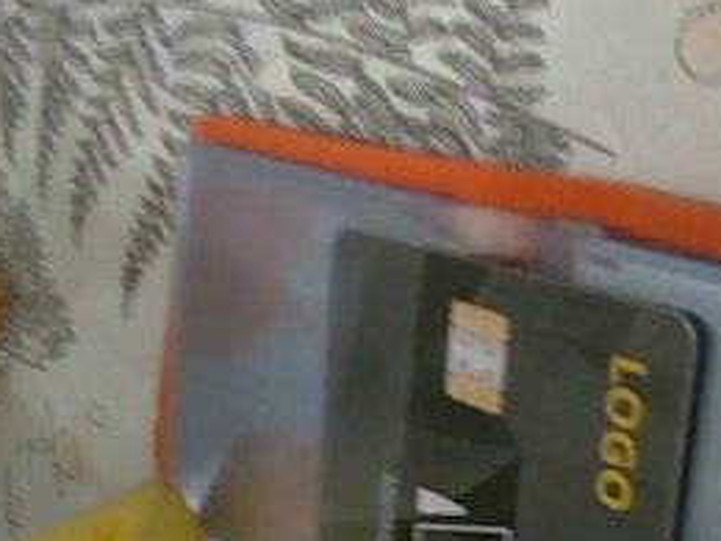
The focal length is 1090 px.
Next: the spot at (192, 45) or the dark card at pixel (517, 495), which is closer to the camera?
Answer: Should be the dark card at pixel (517, 495).
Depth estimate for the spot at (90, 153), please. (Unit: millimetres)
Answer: The depth is 193 millimetres.
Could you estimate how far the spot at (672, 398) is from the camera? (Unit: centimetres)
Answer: Approximately 10.8 centimetres.
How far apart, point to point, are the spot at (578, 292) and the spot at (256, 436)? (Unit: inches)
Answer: ~2.5 inches
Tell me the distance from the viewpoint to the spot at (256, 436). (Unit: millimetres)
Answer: That's 161 millimetres.
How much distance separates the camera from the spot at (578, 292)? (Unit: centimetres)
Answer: About 11.6 centimetres.
